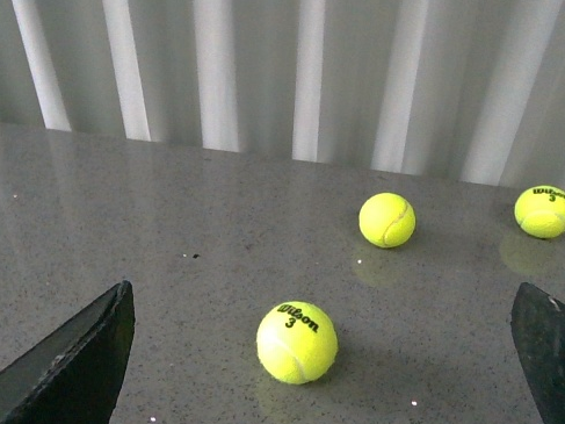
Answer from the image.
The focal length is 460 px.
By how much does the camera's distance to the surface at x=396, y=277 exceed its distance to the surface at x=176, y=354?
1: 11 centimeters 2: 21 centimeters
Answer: 1
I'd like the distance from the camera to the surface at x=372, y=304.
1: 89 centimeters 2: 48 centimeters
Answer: 2
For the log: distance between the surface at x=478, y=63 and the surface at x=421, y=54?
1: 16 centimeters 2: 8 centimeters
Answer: 2
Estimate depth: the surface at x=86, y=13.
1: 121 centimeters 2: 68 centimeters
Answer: 2
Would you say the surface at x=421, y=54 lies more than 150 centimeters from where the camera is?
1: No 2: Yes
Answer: 1
